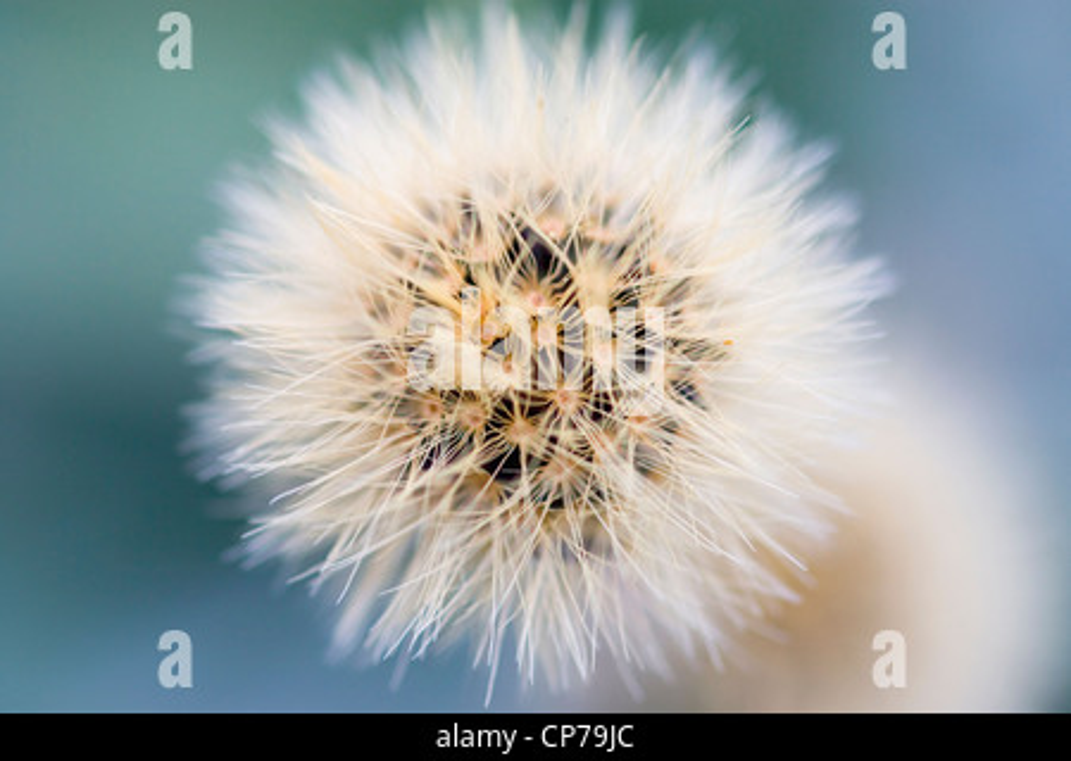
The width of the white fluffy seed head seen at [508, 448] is 2.7 cm.
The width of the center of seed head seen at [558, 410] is 1.1 cm.
